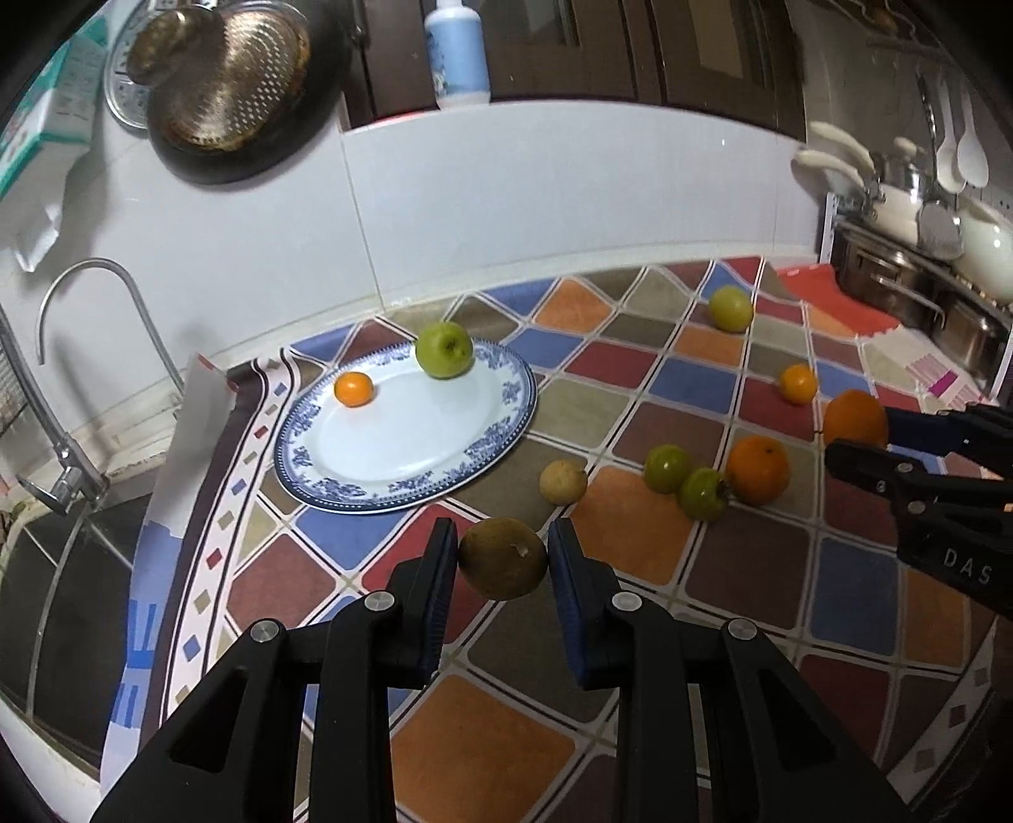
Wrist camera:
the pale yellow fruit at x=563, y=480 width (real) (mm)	27
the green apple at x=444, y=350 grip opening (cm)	4.9
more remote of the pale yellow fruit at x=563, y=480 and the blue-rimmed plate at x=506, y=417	blue-rimmed plate
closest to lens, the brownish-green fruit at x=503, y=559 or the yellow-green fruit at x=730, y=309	brownish-green fruit
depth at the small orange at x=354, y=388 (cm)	31.6
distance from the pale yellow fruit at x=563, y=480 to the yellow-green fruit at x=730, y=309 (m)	0.281
